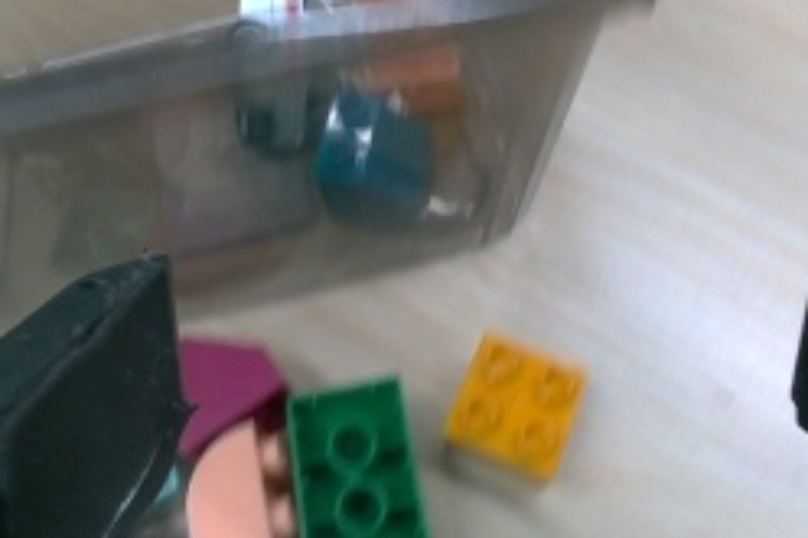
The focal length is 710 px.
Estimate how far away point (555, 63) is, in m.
0.157
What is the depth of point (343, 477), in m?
0.188
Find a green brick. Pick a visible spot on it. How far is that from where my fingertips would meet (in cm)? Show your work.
Where the fingertips would meet: pixel (481, 279), depth ≈ 11.2 cm
Green brick: pixel (363, 520), depth ≈ 18.3 cm
Ahead = object depth − fingertip depth = 18.3 − 11.2 = 7.1 cm
Right of the fingertips ≈ -2.5 cm
Down from the fingertips ≈ 6.7 cm
Straight-line distance = √(ahead² + right² + down²) = √(7.1² + (-2.5)² + 6.7²) = 10.1 cm
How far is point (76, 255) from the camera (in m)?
0.171
